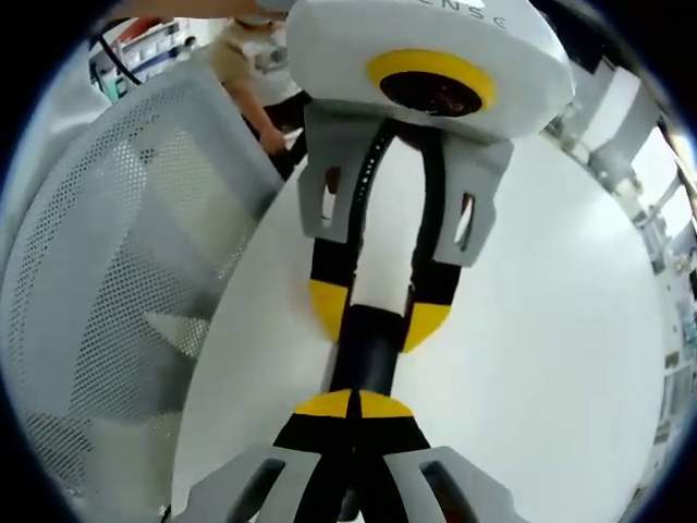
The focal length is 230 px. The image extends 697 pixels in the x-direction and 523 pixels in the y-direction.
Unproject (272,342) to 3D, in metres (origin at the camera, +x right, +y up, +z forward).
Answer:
(-0.054, -0.044, 0.147)

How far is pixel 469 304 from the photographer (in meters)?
0.17

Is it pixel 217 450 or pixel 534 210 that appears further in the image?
pixel 534 210

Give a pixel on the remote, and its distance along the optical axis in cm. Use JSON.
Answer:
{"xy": [366, 351], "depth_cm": 13.5}

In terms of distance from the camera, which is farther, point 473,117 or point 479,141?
point 479,141

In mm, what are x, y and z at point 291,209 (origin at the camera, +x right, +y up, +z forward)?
(-53, 60, 191)

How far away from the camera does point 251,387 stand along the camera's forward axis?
133mm

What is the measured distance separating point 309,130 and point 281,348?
131 mm

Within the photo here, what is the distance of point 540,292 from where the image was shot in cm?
17.5

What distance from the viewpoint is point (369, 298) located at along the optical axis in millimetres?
164

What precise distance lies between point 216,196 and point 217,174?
20mm

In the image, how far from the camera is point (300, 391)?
0.445 feet

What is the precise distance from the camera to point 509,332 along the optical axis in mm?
158

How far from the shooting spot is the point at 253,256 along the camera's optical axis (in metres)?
0.17

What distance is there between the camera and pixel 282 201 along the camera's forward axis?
0.638 ft

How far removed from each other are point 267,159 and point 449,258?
196 mm

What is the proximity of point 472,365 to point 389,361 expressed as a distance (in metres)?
0.07

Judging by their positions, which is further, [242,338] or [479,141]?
[242,338]
